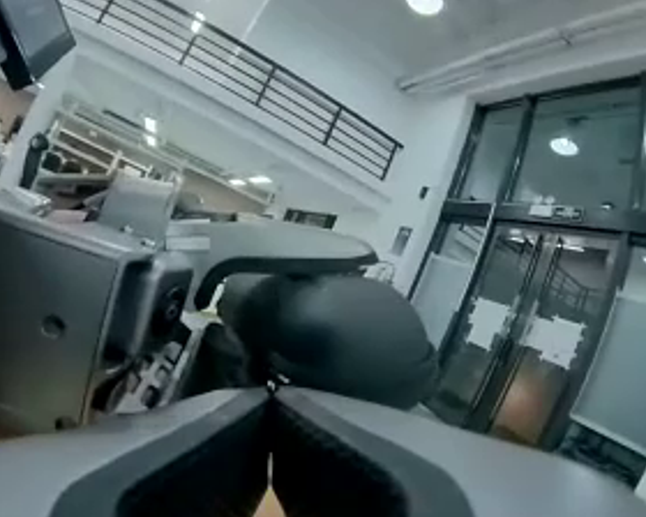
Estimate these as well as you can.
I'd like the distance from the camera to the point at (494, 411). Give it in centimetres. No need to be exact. 331
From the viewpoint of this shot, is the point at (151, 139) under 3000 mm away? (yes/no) No
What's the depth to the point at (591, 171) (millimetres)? 3214
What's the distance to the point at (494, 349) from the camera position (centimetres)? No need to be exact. 358
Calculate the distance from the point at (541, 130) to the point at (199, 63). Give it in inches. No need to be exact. 175
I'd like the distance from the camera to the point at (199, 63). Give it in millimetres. 3942
